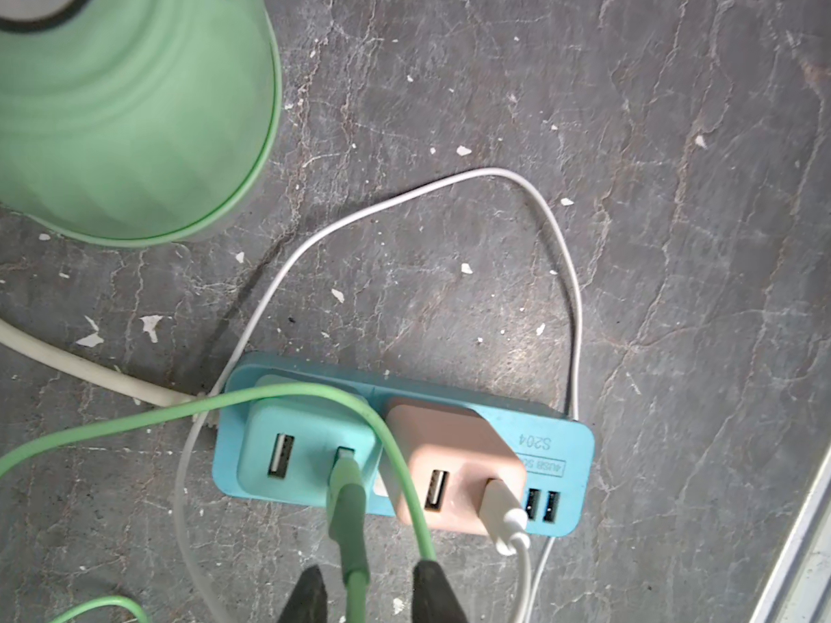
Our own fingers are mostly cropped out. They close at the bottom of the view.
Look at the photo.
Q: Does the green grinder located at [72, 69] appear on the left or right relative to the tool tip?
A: Left.
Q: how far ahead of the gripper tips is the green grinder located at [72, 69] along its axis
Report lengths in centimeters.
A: 3.1 cm.
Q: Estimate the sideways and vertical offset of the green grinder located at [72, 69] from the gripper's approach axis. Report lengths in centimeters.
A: Left by 5.3 cm, up by 9.1 cm.
